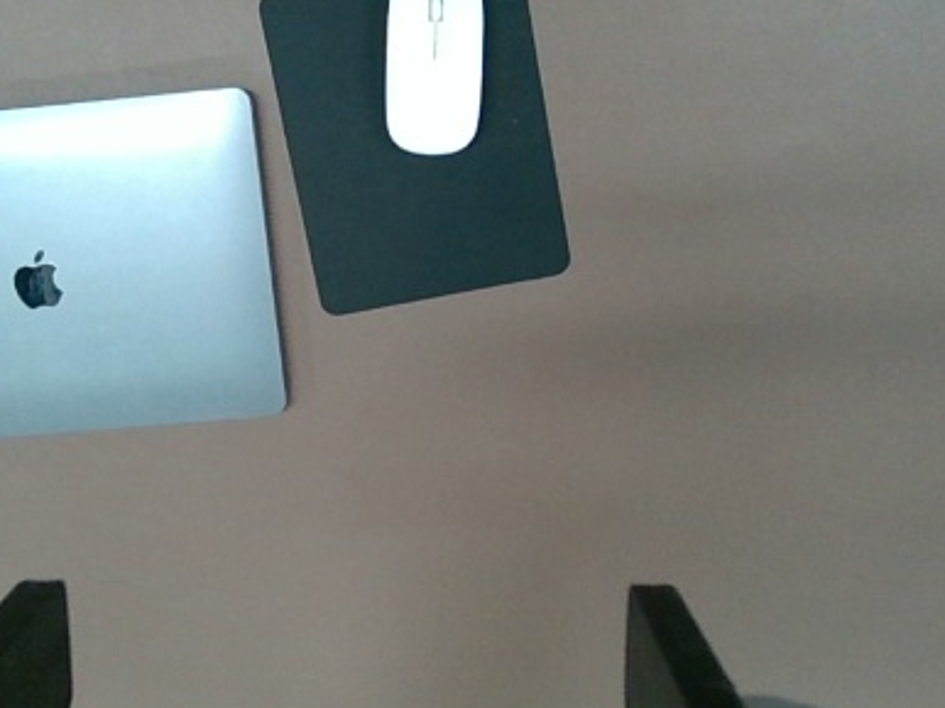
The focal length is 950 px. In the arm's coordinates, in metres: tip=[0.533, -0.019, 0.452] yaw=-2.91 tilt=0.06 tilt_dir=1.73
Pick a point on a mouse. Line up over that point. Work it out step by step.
Mouse: at (434, 62)
Where the gripper would land: (394, 269)
Error right in the image ≈ 0.027 m
Error up in the image ≈ 0.129 m
Image right, in the arm's axes = (cos(yaw), sin(yaw)) = (cos(-2.91), sin(-2.91)) = (-0.973, -0.230)
Image up, in the arm's axes = (-sin(yaw), cos(yaw)) = (0.230, -0.973)
Move = error right × image right + error up × image up = 0.027 × (-0.973, -0.230) + 0.129 × (0.230, -0.973) = (0.003, -0.132) m
Target = tip + move = (0.533, -0.019) + (0.003, -0.132) = (0.536, -0.151) m
Length of the move = √(0.003² + (-0.132)²) = 0.132 m
Lined up before moving (within 0.02 m)? 0.132 ≥ 0.02, so no
